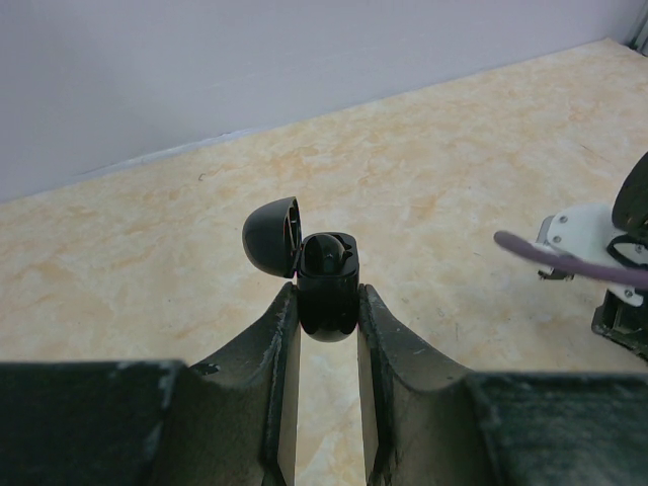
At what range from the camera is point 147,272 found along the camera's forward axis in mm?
468

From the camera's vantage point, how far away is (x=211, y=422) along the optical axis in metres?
0.046

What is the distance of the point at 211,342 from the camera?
0.406 metres

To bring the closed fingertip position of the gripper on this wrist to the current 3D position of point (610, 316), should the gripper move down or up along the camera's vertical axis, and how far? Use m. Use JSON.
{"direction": "down", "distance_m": 0.034}

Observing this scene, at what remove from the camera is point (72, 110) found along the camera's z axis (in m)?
0.519

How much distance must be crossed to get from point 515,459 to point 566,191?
561 mm

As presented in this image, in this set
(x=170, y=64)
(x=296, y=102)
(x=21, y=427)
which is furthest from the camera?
(x=296, y=102)

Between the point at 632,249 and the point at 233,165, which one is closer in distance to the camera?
the point at 632,249

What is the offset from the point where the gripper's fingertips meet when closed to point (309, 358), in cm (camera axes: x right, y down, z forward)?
(-2.0, 9.4, 23.9)

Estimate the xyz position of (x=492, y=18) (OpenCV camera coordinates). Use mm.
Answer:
(265, -365, 635)

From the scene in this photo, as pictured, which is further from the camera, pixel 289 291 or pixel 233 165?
pixel 233 165

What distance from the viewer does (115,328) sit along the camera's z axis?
423mm

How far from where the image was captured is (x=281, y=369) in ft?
0.276

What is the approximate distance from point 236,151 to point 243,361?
1.839 feet

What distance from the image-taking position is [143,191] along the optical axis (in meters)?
0.558

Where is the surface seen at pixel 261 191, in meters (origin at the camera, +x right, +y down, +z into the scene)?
(-0.092, -0.071, 0.542)

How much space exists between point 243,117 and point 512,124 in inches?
16.33

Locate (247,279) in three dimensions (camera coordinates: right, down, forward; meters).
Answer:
(-0.093, 0.041, 0.452)

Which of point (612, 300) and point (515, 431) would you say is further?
point (612, 300)

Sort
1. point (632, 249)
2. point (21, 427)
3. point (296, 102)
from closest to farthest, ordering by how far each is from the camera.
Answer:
point (21, 427), point (632, 249), point (296, 102)

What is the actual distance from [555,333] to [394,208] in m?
0.228

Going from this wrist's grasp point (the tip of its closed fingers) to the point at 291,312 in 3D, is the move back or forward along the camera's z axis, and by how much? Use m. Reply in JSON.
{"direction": "back", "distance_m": 0.032}

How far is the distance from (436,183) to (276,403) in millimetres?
492

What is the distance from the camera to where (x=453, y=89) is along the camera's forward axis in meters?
0.672

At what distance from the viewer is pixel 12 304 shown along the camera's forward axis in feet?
1.483

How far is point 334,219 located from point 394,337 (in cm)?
40.9

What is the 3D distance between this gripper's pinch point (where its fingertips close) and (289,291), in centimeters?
1.9
